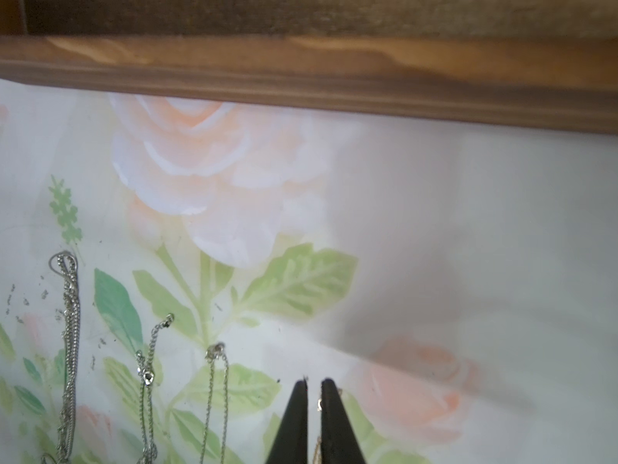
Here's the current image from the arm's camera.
Q: What's the camera depth reading for point 471,398? Answer in inches. Roughly is fine. Just the number.
A: 4
Q: Camera distance of point 612,226? Answer in inches. Roughly is fine. Just the number.
A: 3
Q: Can you tell me whether point 108,447 or point 192,265 is closer to the camera?
A: point 192,265
Q: Can you tell me which is farther away, point 270,272 or point 297,396?
A: point 270,272
Q: What's the straight distance from point 270,272 over to point 108,447? Answer in inches. Roughly is fine. Just the number.
A: 8
